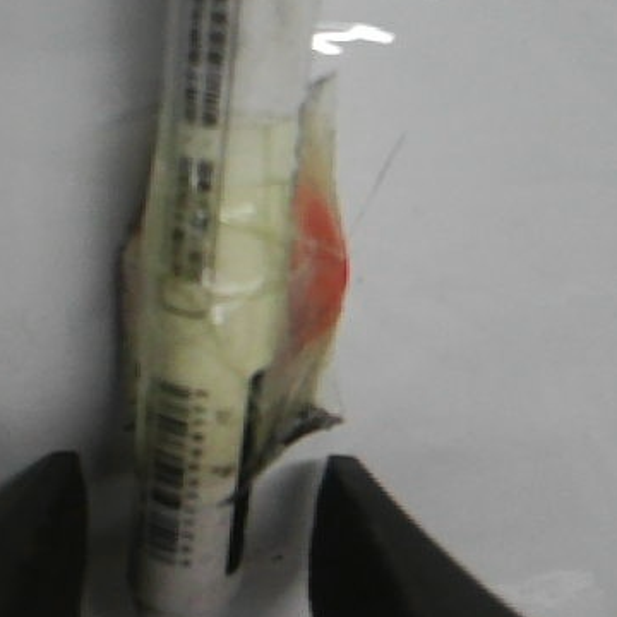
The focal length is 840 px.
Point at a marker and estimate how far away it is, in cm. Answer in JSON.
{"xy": [208, 300], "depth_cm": 9.0}
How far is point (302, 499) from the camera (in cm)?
12.9
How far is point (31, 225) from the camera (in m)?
0.111
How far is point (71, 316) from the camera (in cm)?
11.5
